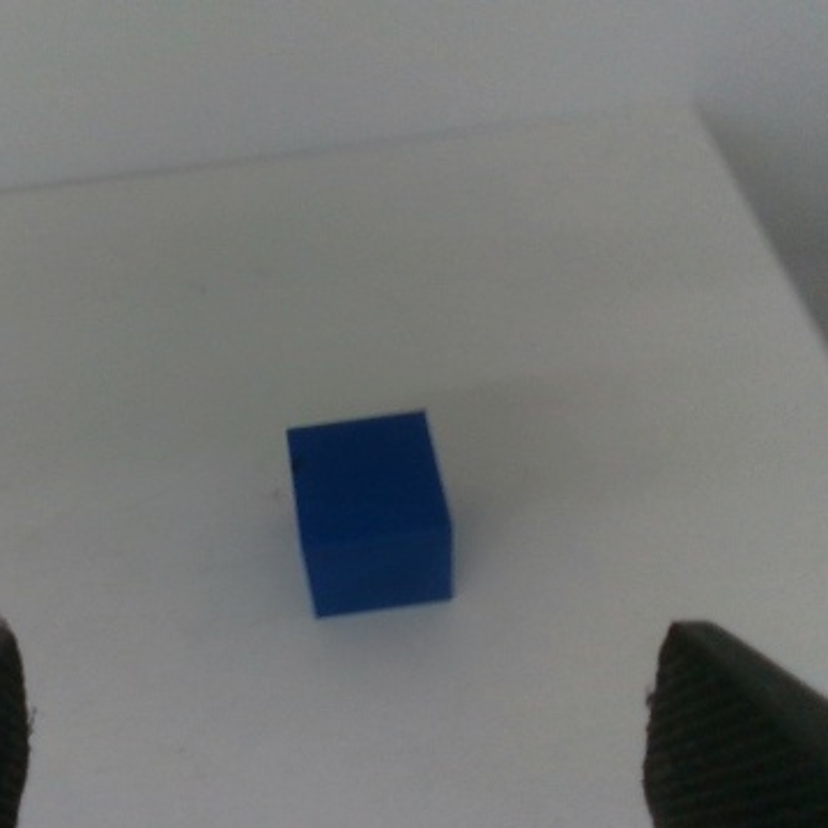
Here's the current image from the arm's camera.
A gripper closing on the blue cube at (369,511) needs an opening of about 5.0 cm.
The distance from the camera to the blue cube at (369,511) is 34.1 cm.
